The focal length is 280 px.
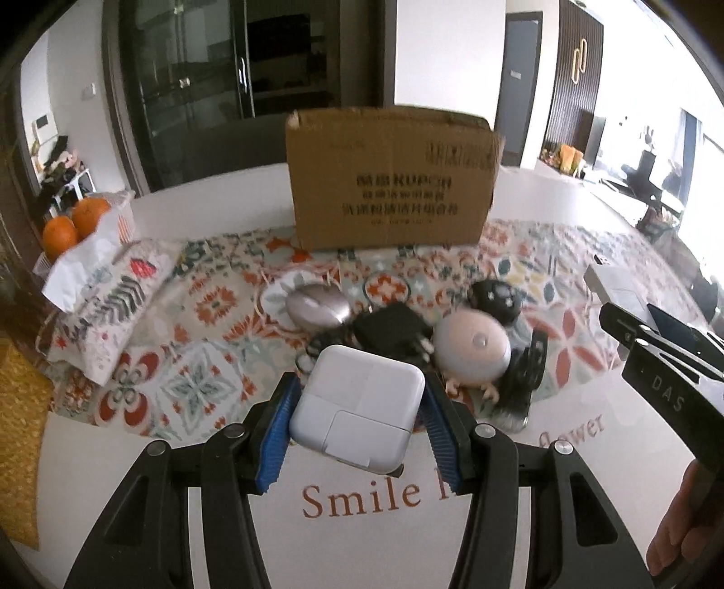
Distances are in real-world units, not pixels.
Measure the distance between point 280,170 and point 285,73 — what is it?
289.1cm

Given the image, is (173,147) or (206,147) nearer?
(206,147)

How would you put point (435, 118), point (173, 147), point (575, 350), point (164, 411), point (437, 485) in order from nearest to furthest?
1. point (437, 485)
2. point (164, 411)
3. point (575, 350)
4. point (435, 118)
5. point (173, 147)

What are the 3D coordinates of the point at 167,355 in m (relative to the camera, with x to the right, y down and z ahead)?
(-0.191, 0.047, 0.227)

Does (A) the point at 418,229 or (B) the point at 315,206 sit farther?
(A) the point at 418,229

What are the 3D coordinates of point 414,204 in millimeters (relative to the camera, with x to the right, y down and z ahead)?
(59, -110, 277)

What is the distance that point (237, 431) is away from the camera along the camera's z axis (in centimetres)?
7.4

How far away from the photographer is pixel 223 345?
238mm

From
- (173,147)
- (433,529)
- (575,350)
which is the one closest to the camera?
(433,529)

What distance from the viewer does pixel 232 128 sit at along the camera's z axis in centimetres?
54.1

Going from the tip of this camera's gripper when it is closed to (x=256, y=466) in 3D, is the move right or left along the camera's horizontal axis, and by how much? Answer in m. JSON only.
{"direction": "left", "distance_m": 0.028}

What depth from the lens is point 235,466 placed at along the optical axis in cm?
6.1

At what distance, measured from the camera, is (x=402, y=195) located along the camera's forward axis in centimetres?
26.9

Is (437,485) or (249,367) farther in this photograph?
(249,367)

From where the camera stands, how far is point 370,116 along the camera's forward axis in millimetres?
312

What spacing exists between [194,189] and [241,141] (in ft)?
0.58

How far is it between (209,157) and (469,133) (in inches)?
25.01

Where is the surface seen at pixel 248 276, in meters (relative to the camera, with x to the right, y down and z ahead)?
(-0.127, -0.037, 0.302)

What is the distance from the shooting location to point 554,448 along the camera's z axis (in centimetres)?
6.0

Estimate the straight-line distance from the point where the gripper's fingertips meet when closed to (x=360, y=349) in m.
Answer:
0.09

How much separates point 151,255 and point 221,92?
1.44m

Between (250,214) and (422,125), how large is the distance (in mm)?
296

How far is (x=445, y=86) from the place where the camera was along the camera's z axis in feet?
3.37

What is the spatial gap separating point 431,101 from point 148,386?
1.54 m

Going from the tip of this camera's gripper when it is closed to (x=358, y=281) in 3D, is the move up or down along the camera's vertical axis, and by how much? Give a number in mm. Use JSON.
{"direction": "up", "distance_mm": 63}

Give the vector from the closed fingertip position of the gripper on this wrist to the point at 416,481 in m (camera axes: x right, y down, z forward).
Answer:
(0.040, 0.085, 0.033)

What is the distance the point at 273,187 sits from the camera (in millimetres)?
469
